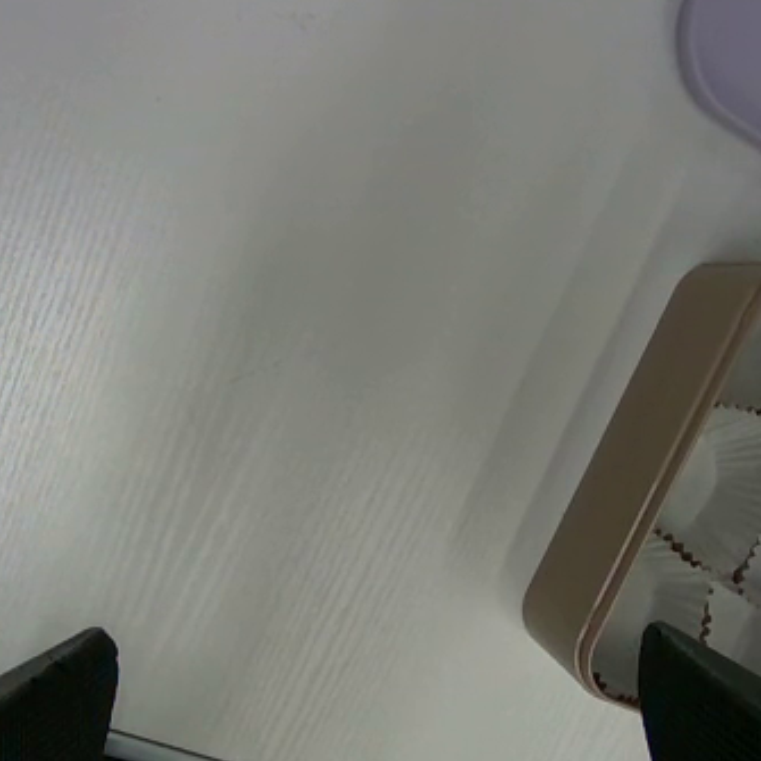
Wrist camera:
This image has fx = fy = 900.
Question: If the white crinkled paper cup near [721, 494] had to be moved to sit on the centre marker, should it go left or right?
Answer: Left.

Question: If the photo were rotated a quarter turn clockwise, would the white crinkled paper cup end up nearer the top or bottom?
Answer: Bottom.

